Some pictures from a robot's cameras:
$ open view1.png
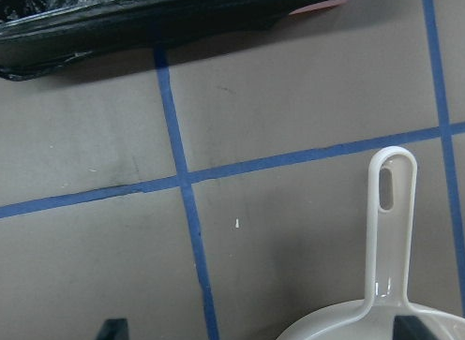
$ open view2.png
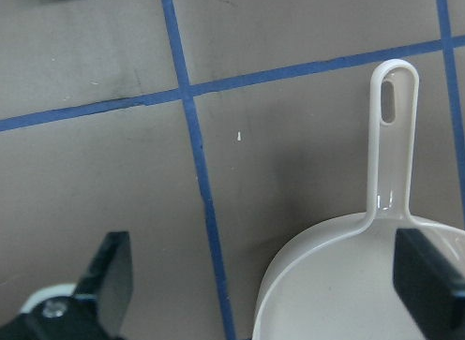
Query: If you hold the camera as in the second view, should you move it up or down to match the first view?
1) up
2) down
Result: 1
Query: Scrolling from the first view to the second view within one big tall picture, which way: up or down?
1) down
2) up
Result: 1
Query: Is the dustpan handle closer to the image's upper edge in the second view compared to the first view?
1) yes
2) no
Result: 1
